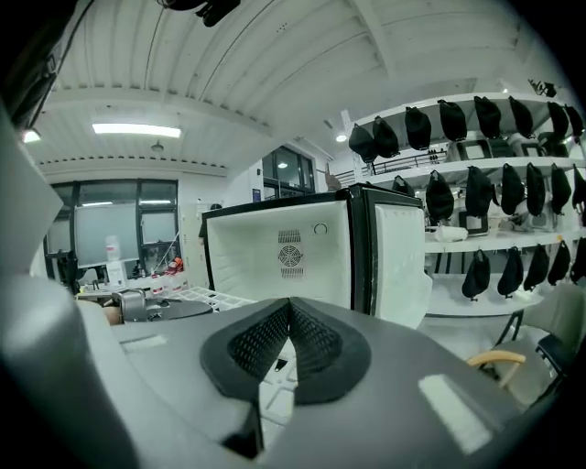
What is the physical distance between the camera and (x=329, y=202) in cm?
30.6

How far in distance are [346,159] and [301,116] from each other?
13.691ft

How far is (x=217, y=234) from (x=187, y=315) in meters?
0.308

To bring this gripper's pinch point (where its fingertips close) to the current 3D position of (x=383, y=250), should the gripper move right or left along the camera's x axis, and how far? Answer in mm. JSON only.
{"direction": "right", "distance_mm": 193}

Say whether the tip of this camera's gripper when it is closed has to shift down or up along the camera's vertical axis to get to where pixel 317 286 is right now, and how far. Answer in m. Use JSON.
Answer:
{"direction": "down", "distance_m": 0.165}

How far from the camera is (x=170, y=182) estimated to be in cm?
280.6

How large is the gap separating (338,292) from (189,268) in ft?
10.499

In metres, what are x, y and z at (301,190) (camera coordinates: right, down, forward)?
(0.449, -1.805, 5.881)

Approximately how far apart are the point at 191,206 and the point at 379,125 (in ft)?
10.910

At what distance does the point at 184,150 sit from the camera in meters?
2.314

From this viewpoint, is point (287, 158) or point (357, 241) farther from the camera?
point (287, 158)

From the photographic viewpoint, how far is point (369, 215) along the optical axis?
241 mm

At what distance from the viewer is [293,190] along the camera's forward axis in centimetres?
561.3

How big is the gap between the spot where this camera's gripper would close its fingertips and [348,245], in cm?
23.3

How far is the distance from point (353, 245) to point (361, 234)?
0.170 ft

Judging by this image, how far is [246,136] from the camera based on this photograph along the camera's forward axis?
230.9cm

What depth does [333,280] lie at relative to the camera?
506 millimetres

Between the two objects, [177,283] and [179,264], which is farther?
[179,264]

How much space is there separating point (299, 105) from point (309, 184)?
4.551m

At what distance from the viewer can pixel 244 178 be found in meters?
4.044

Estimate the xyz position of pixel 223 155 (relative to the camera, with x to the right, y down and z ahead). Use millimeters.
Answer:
(-1588, -1795, 2838)

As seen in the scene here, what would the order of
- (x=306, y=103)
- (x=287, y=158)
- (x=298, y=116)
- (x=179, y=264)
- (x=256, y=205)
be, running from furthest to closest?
(x=287, y=158) → (x=179, y=264) → (x=298, y=116) → (x=306, y=103) → (x=256, y=205)

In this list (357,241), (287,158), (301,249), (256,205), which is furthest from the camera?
(287,158)

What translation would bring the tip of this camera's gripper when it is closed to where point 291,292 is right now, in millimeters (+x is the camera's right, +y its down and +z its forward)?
(8, 204, 447)

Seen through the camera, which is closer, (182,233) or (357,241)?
(357,241)

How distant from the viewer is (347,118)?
85.4 centimetres

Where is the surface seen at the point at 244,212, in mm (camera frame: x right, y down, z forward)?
(-127, -50, 359)
